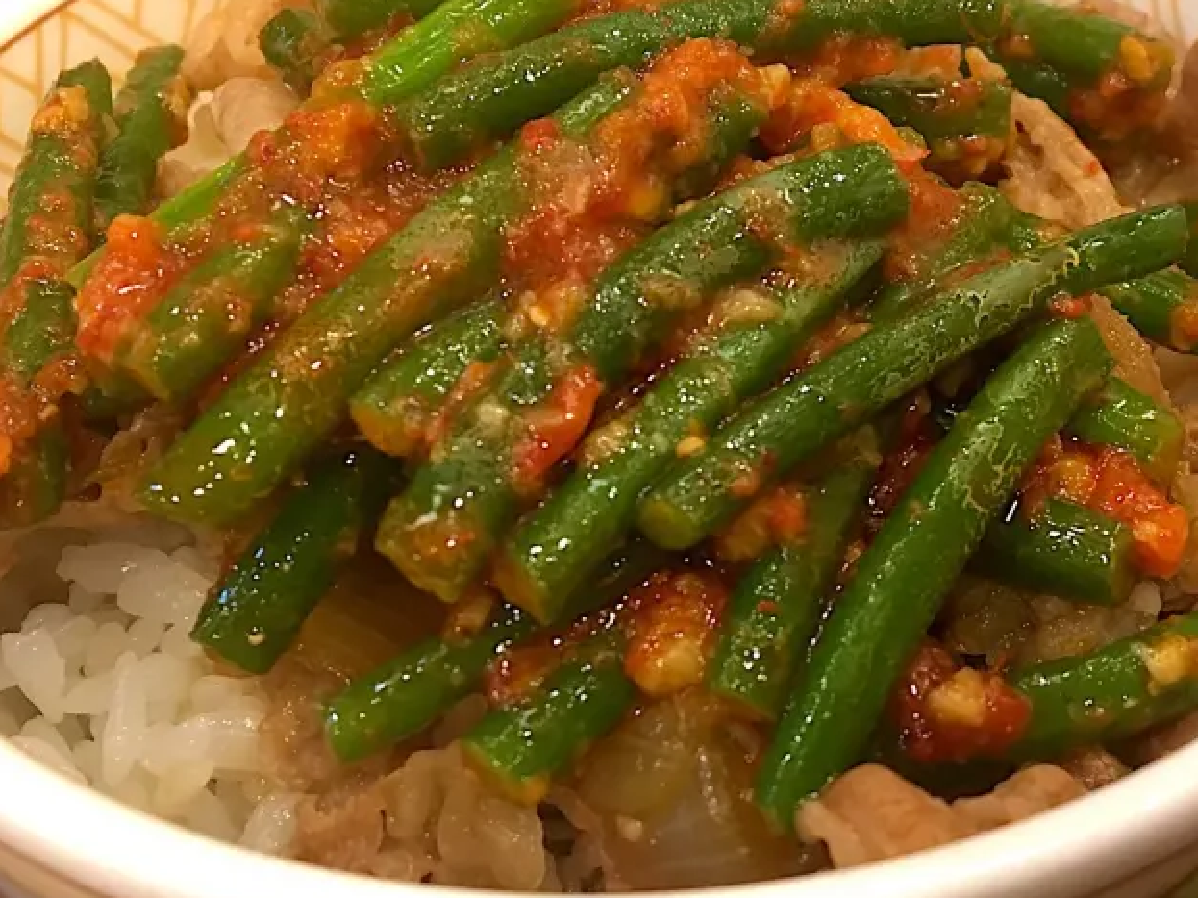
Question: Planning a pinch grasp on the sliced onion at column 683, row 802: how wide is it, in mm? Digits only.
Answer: 18

